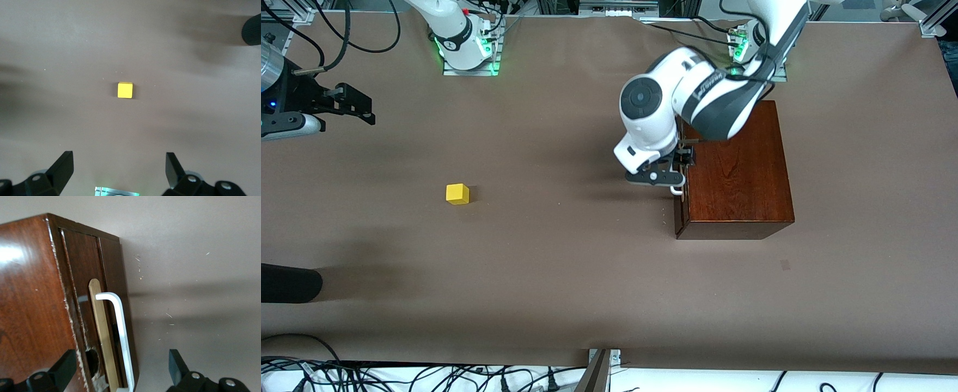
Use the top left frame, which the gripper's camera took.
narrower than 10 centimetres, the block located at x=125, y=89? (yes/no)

Yes

